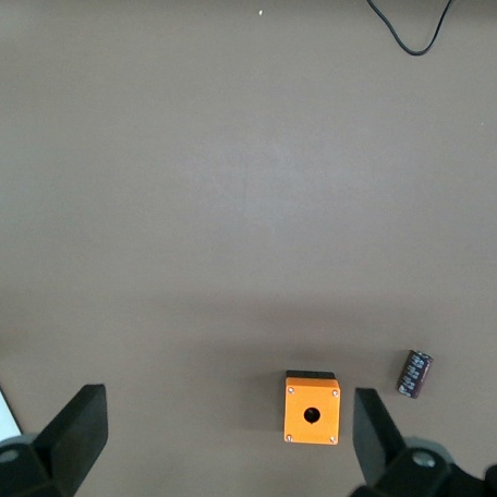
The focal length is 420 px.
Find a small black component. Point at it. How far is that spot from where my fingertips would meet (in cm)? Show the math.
Where the fingertips would meet: at (234, 398), depth: about 16.4 cm
Small black component: at (413, 374), depth: about 58.9 cm
Ahead = object depth - fingertip depth = 58.9 - 16.4 = 42.5 cm
Right of the fingertips: about 22.3 cm
Down from the fingertips: about 12.2 cm
Total distance = sqrt(ahead^2 + right^2 + down^2) = sqrt(42.5^2 + 22.3^2 + 12.2^2) = 49.5 cm
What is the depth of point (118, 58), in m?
0.61
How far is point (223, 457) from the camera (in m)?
0.64
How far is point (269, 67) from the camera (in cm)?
60.3
